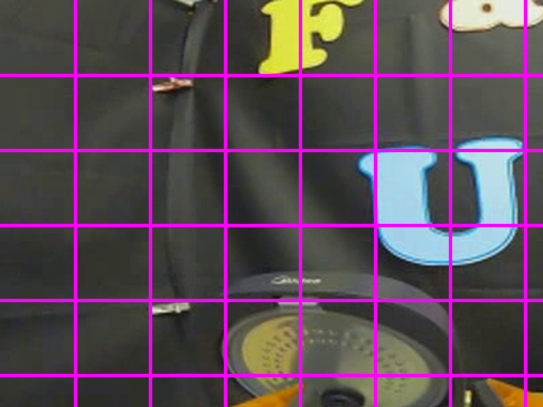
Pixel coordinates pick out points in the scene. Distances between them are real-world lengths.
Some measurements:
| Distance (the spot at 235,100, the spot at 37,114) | 0.537 m. |
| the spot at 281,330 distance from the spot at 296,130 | 0.760 m. |
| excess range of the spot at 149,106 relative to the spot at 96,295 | 0.157 m. |
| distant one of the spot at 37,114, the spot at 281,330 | The spot at 37,114. |
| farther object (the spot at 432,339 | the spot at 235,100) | The spot at 235,100. |
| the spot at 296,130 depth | 1.041 m. |
